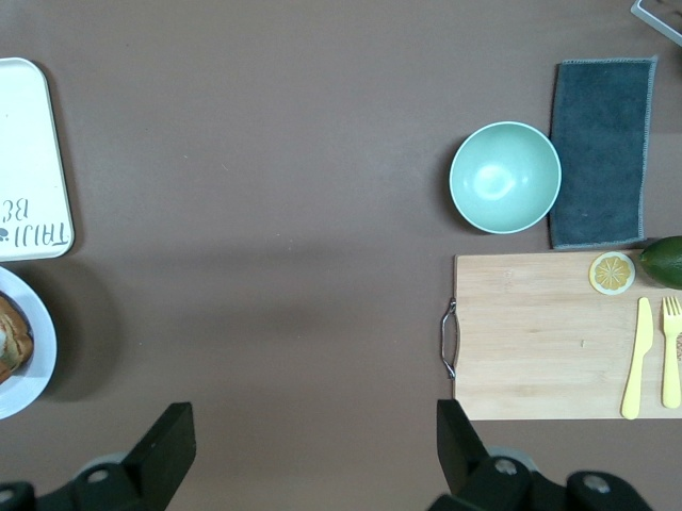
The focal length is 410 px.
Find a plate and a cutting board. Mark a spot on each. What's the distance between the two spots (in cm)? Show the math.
Plate: at (27, 383), depth ≈ 58.2 cm
Cutting board: at (546, 341), depth ≈ 56.3 cm
Difference across the image ≈ 73.2 cm
Depth difference = 58.2 − 56.3 = 1.9 cm
Straight-line distance = √(difference across the image² + depth difference²) = √(73.2² + 1.9²) = 73.2 cm
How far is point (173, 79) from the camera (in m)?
0.542
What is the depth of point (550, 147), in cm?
49.0
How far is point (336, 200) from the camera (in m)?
0.557
